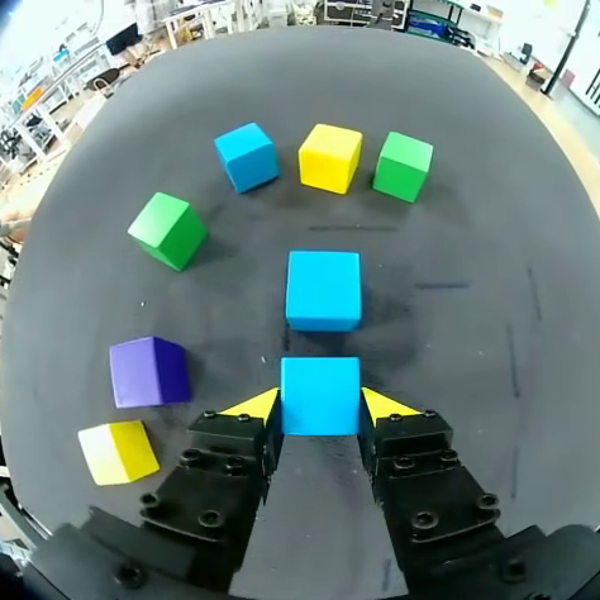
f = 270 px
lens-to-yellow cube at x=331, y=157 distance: 135 mm
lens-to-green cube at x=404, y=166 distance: 137 mm
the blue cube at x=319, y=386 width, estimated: 28 mm
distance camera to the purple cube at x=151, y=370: 92 mm
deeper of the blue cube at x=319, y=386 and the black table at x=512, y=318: The black table
